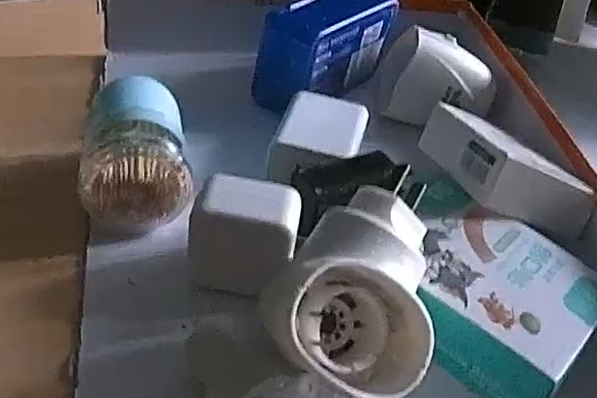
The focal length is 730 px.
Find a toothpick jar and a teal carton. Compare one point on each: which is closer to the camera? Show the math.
Toothpick jar: at (135, 152), depth ≈ 28.7 cm
Teal carton: at (511, 307), depth ≈ 25.2 cm
Compare the depths: 25.2 < 28.7
Closer: teal carton
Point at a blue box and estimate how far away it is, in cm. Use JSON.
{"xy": [322, 41], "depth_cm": 33.7}
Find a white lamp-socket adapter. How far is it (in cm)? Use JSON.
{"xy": [351, 307], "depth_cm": 23.1}
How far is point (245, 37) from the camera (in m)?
0.416
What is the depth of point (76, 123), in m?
0.370
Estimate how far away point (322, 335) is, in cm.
23.3
